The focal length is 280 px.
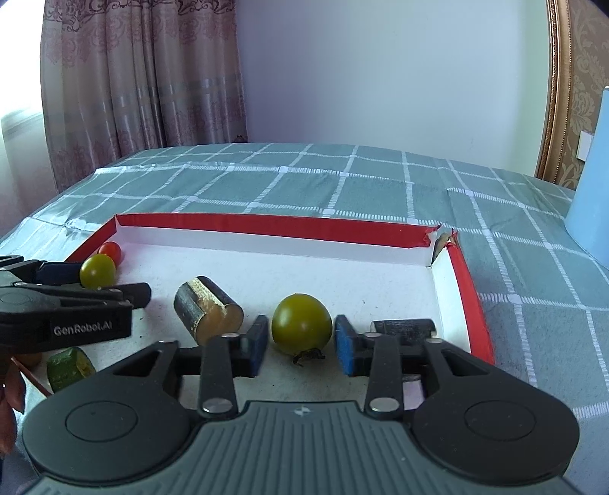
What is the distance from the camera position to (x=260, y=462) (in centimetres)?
4.1

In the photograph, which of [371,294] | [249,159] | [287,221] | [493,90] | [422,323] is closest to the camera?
[422,323]

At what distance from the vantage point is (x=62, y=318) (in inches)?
3.59

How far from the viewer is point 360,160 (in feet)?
1.514

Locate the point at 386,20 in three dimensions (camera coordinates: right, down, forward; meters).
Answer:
(0.296, -0.826, 0.717)

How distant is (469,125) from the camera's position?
787 mm

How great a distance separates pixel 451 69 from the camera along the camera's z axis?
0.713 m

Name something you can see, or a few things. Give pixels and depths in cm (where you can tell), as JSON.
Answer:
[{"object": "green slice", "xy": [70, 368], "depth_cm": 11.6}, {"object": "red-rimmed white tray", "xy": [267, 223], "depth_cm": 23.8}, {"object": "light blue container", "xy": [594, 183]}]

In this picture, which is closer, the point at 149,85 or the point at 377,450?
the point at 377,450

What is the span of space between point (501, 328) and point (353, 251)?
137 millimetres

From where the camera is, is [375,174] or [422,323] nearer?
[422,323]

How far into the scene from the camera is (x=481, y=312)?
14.1cm

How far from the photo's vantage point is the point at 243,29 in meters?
0.977

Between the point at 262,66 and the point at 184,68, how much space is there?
35.1 cm

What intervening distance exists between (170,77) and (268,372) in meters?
1.092

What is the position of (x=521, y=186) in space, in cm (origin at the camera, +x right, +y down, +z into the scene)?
(40.4, -12.7, 40.1)

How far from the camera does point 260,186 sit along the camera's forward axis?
1.253ft

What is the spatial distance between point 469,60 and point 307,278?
3.166 feet
